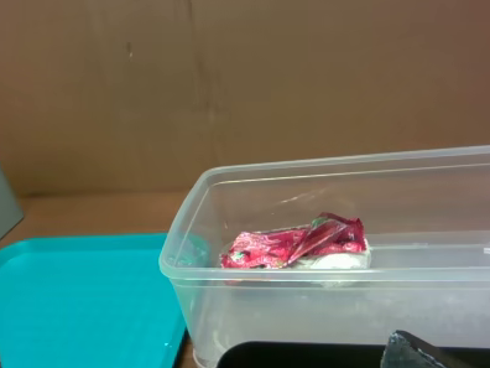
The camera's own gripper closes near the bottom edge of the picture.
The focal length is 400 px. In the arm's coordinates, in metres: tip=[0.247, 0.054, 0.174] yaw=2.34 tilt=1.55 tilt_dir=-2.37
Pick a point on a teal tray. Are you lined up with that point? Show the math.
Teal tray: at (72, 299)
Spot straight below the gripper: below the picture
Offset right in the picture ≈ -0.164 m
Offset up in the picture ≈ 0.280 m
Picture right, in the arm's axes = (cos(yaw), sin(yaw)) = (cos(2.34), sin(2.34)) = (-0.696, 0.718)
Picture up, in the arm's axes = (-sin(yaw), cos(yaw)) = (-0.718, -0.696)
Move = offset right × picture right + offset up × picture up = -0.164 × (-0.696, 0.718) + 0.280 × (-0.718, -0.696) = (-0.087, -0.313) m
New position = tip + move = (0.247, 0.054) + (-0.087, -0.313) = (0.160, -0.259) m
Distance to move = √((-0.087)² + (-0.313)²) = 0.325 m
Lined up (within 0.02 m)? 0.325 ≥ 0.02, so no
